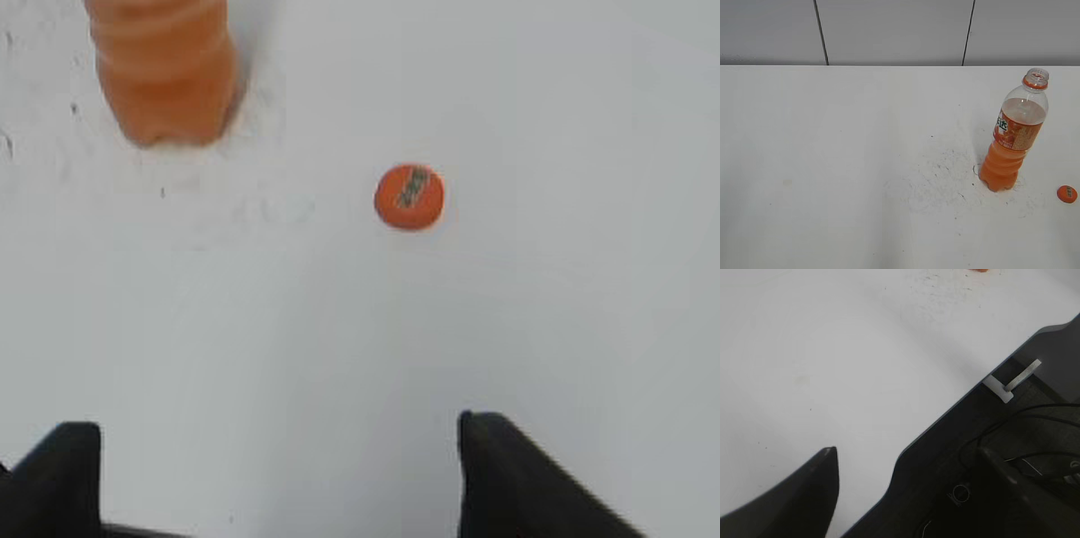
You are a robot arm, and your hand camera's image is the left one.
| remaining stroke from the gripper tips to the cap at (407, 197) (meters) | 0.253 |
| lateral gap from the fingertips to the cap at (407, 197) (meters) | 0.057 to the right |
